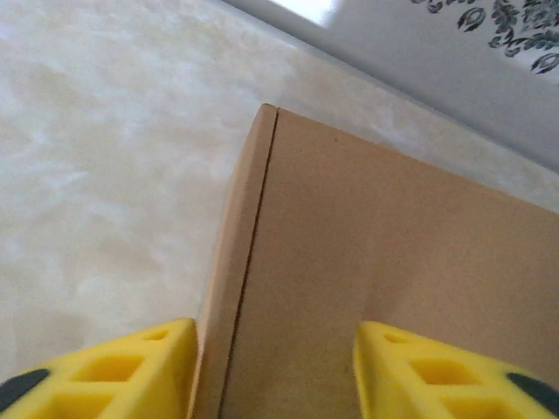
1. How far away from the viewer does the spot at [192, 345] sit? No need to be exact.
about 0.09 metres
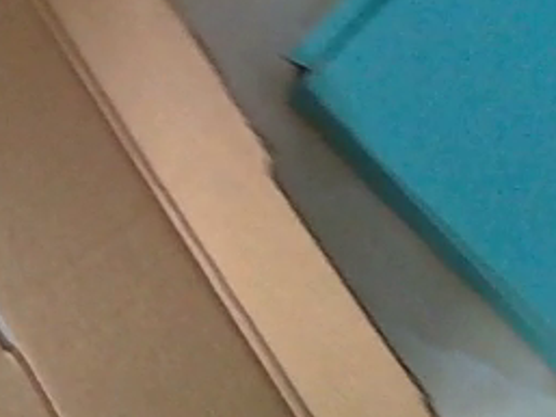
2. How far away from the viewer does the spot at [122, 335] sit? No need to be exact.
about 0.20 metres
